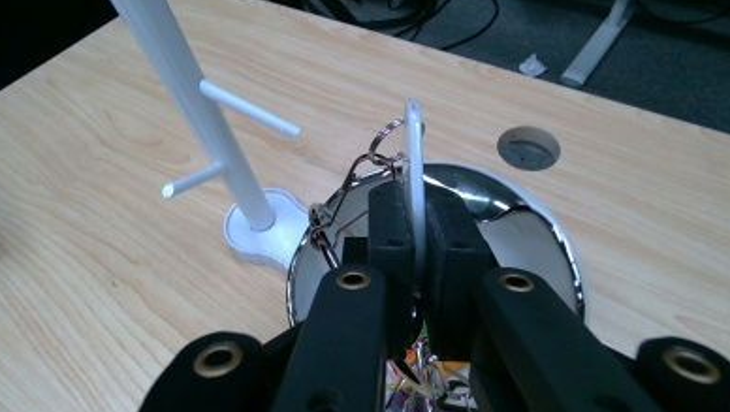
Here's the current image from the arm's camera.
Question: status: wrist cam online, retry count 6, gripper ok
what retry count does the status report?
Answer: 6 retries

Question: I want to know how far pixel (296, 19) is from the camera. Roughly is fine.
Answer: Somewhere near 484 mm.

Question: The white stand at (190, 98) is it farther from camera than pixel (512, 335)? (yes/no)
Answer: yes

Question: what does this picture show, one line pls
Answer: A gripper holding a thin, pale item with metal rings over a shiny round dish, next to a white pegged stand on a wooden table.

Question: What is the true 3D distance from pixel (296, 19) to pixel (377, 249)? Roughly is fine.
Answer: About 470 mm, straight-line.

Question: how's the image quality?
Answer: Usable but a bit soft and low-res, with fairly even indoor light.

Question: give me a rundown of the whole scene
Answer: A black two-finger gripper is holding a thin, light-coloured flat item with metal rings and clasps attached, above a shiny round metal bowl or dish. A white post with pegs stands to the left on a light wood-grain table. Behind the table there's dark carpet with some black cables and a pale furniture leg.

Question: Between pixel (140, 335) and the white stand at (190, 98), how far is it? Roughly is fine.
Answer: About 175 mm.

